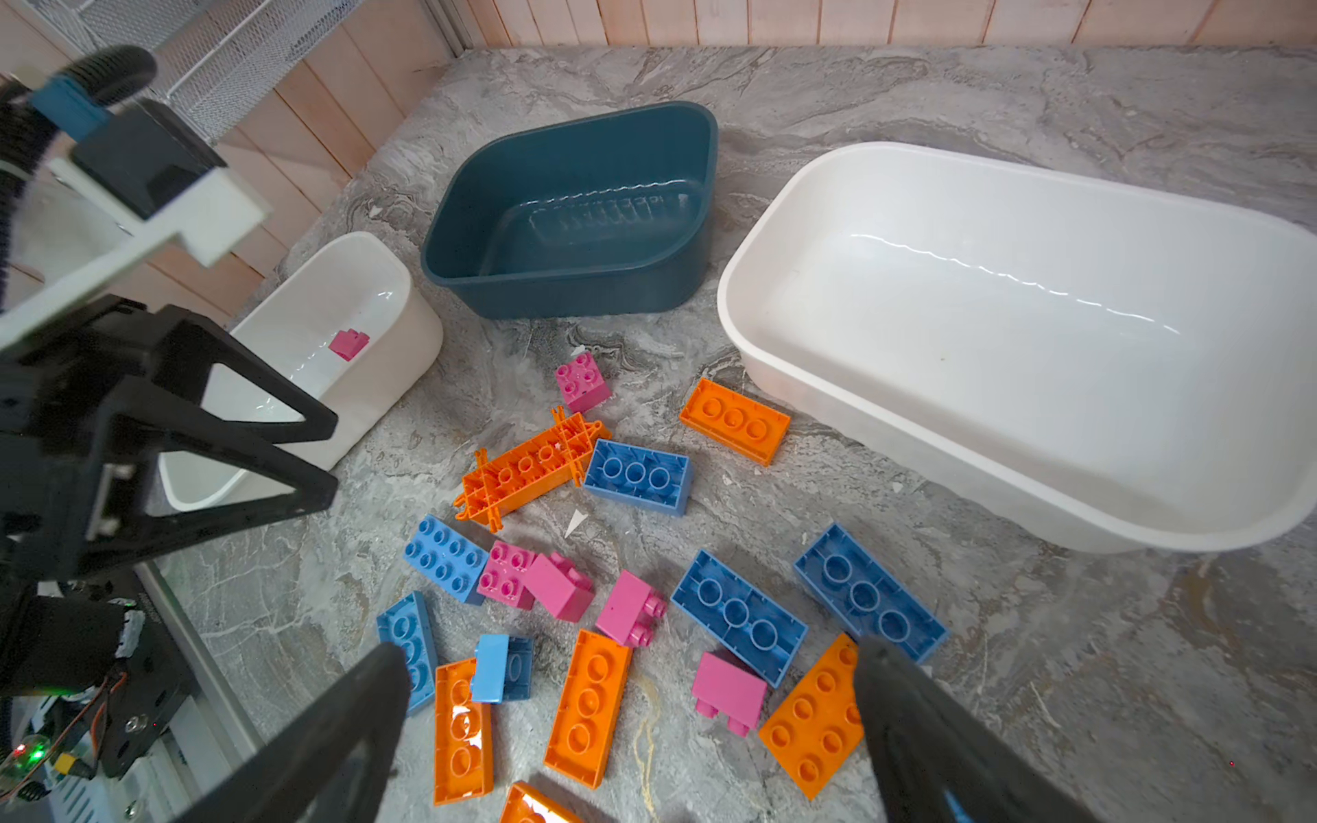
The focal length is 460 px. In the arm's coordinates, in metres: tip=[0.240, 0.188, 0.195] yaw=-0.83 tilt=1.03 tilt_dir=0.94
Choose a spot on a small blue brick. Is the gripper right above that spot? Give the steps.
Small blue brick: at (729, 607)
Going straight down, the gripper lands at: (720, 678)
Error right in the picture ≈ 0.006 m
Error up in the picture ≈ 0.031 m
Picture right, in the arm's axes = (cos(yaw), sin(yaw)) = (cos(-0.83), sin(-0.83)) = (0.675, -0.738)
Picture up, in the arm's axes = (-sin(yaw), cos(yaw)) = (0.738, 0.675)
Move = error right × picture right + error up × picture up = 0.006 × (0.675, -0.738) + 0.031 × (0.738, 0.675) = (0.027, 0.016) m
Target = tip + move = (0.240, 0.188) + (0.027, 0.016) = (0.267, 0.204) m
Length of the move = √(0.027² + 0.016²) = 0.031 m
Lined up (within 0.02 m)? 0.031 ≥ 0.02, so no
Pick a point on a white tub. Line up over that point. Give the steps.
White tub: at (1053, 335)
Going straight down, the gripper lands at: (720, 678)
Error right in the picture ≈ 0.206 m
Error up in the picture ≈ 0.160 m
Picture right, in the arm's axes = (cos(yaw), sin(yaw)) = (cos(-0.83), sin(-0.83)) = (0.675, -0.738)
Picture up, in the arm's axes = (-sin(yaw), cos(yaw)) = (0.738, 0.675)
Move = error right × picture right + error up × picture up = 0.206 × (0.675, -0.738) + 0.160 × (0.738, 0.675) = (0.257, -0.044) m
Target = tip + move = (0.240, 0.188) + (0.257, -0.044) = (0.497, 0.144) m
Length of the move = √(0.257² + (-0.044)²) = 0.261 m
Already lined up (within 0.02 m)? 0.261 ≥ 0.02, so no
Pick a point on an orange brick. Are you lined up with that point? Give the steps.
Orange brick: at (720, 413)
Going straight down, the gripper lands at: (720, 678)
Error right in the picture ≈ 0.013 m
Error up in the picture ≈ 0.141 m
Picture right, in the arm's axes = (cos(yaw), sin(yaw)) = (cos(-0.83), sin(-0.83)) = (0.675, -0.738)
Picture up, in the arm's axes = (-sin(yaw), cos(yaw)) = (0.738, 0.675)
Move = error right × picture right + error up × picture up = 0.013 × (0.675, -0.738) + 0.141 × (0.738, 0.675) = (0.113, 0.086) m
Target = tip + move = (0.240, 0.188) + (0.113, 0.086) = (0.353, 0.274) m
Length of the move = √(0.113² + 0.086²) = 0.142 m
Lined up (within 0.02 m)? 0.142 ≥ 0.02, so no
